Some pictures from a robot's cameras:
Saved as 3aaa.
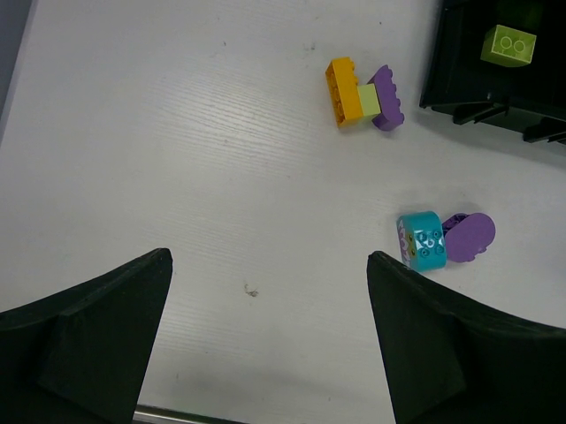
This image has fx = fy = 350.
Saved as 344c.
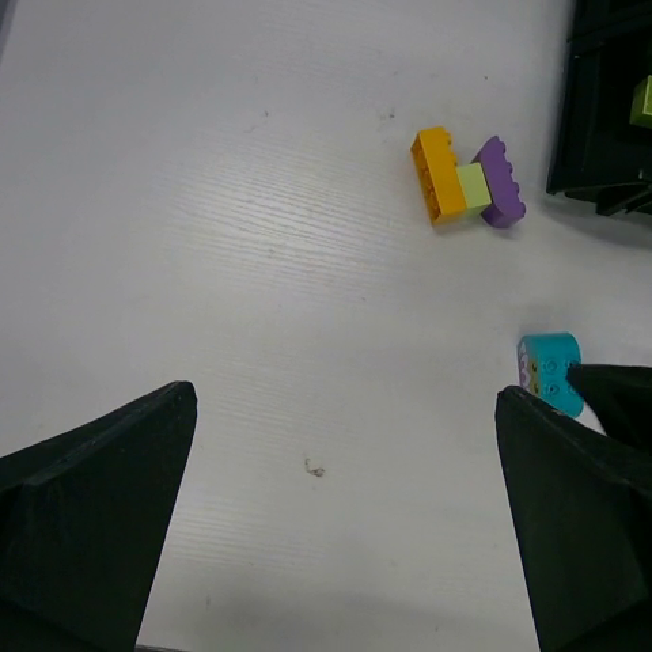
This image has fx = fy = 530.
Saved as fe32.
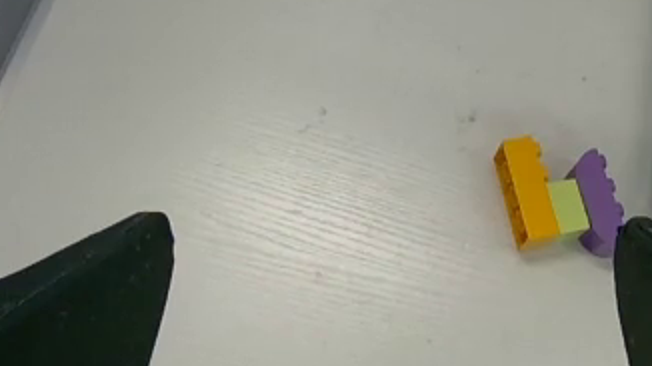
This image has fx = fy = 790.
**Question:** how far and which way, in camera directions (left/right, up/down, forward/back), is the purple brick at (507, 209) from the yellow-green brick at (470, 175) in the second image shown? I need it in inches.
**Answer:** right 1.0, down 0.9, forward 0.0

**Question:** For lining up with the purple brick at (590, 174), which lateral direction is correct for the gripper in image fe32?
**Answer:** right

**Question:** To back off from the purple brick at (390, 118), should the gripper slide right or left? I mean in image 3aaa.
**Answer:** left

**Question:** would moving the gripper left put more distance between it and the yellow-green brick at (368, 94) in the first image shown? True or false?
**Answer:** True.

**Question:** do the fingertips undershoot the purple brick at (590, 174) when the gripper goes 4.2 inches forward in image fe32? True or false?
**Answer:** True.

